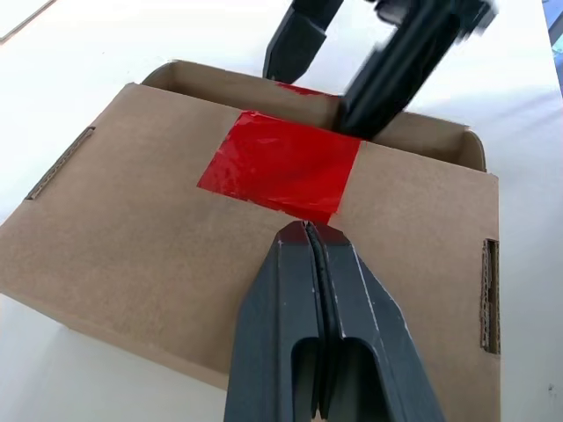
<question>How much farther from the camera is the point at <540, 135> than the point at <370, 193>?</question>
<answer>0.089 meters</answer>
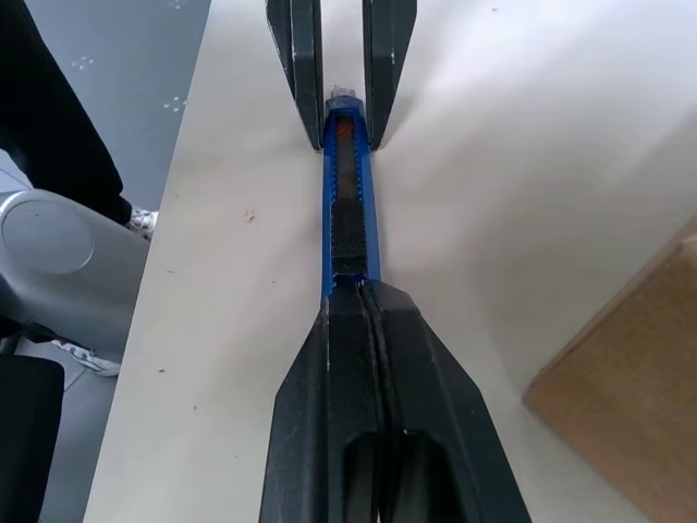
<question>How much farther from the camera is the point at <34, 272> than the point at <240, 355>?</question>
<answer>0.176 meters</answer>
